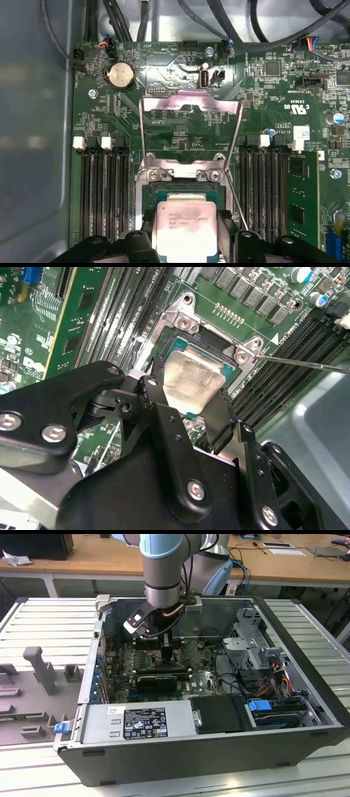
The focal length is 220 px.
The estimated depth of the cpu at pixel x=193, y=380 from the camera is 14 centimetres.
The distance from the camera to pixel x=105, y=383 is 9 centimetres.
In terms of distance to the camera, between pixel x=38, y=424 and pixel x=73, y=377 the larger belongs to pixel x=73, y=377.
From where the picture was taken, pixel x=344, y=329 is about 13 centimetres away.
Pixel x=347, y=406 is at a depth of 14 centimetres.
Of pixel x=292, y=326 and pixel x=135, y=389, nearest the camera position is pixel x=135, y=389.
